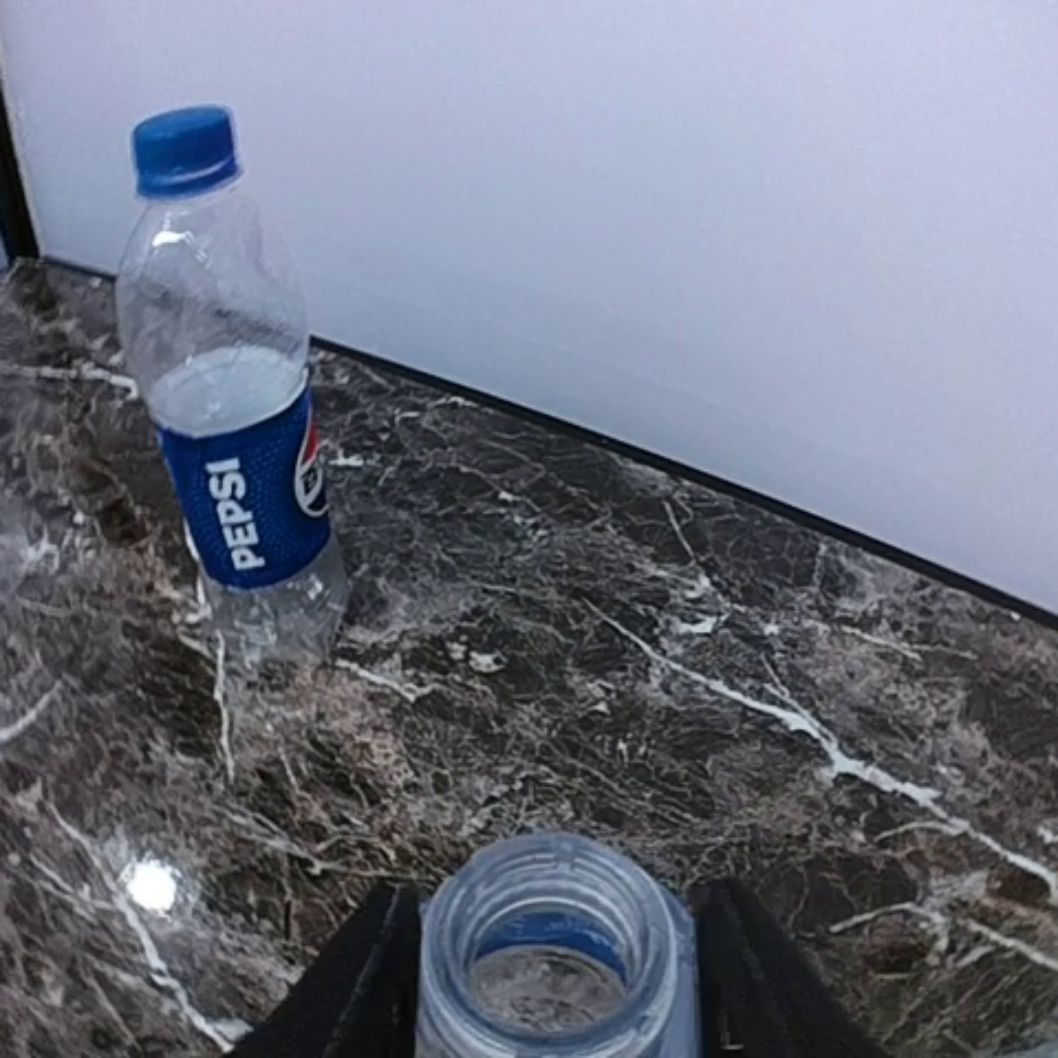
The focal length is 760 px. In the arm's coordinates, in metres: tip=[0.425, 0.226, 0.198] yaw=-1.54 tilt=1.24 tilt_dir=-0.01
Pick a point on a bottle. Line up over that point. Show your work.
Bottle: at (210, 303)
Where the gripper would land: (510, 1052)
Error right in the picture ≈ -0.102 m
Error up in the picture ≈ 0.156 m
Picture right, in the arm's axes = (cos(yaw), sin(yaw)) = (cos(-1.54), sin(-1.54)) = (0.031, -1.000)
Picture up, in the arm's axes = (-sin(yaw), cos(yaw)) = (1.000, 0.031)
Move = error right × picture right + error up × picture up = -0.102 × (0.031, -1.000) + 0.156 × (1.000, 0.031) = (0.153, 0.107) m
Goal = tip + move = (0.425, 0.226) + (0.153, 0.107) = (0.578, 0.333) m
Distance to move = √(0.153² + 0.107²) = 0.187 m
Lined up before moving (within 0.02 m)? 0.187 ≥ 0.02, so no
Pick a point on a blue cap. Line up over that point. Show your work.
Blue cap: at (186, 148)
Where the gripper would land: (510, 1052)
Error right in the picture ≈ -0.107 m
Error up in the picture ≈ 0.163 m
Picture right, in the arm's axes = (cos(yaw), sin(yaw)) = (cos(-1.54), sin(-1.54)) = (0.031, -1.000)
Picture up, in the arm's axes = (-sin(yaw), cos(yaw)) = (1.000, 0.031)
Move = error right × picture right + error up × picture up = -0.107 × (0.031, -1.000) + 0.163 × (1.000, 0.031) = (0.160, 0.112) m
Goal = tip + move = (0.425, 0.226) + (0.160, 0.112) = (0.585, 0.338) m
Distance to move = √(0.160² + 0.112²) = 0.195 m
Lined up before moving (within 0.02 m)? 0.195 ≥ 0.02, so no
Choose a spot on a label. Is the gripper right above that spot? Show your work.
Label: at (250, 486)
Where the gripper would land: (510, 1052)
Error right in the picture ≈ -0.100 m
Error up in the picture ≈ 0.154 m
Picture right, in the arm's axes = (cos(yaw), sin(yaw)) = (cos(-1.54), sin(-1.54)) = (0.031, -1.000)
Picture up, in the arm's axes = (-sin(yaw), cos(yaw)) = (1.000, 0.031)
Move = error right × picture right + error up × picture up = -0.100 × (0.031, -1.000) + 0.154 × (1.000, 0.031) = (0.151, 0.105) m
Goal = tip + move = (0.425, 0.226) + (0.151, 0.105) = (0.576, 0.331) m
Distance to move = √(0.151² + 0.105²) = 0.184 m
Lined up (within 0.02 m)? 0.184 ≥ 0.02, so no
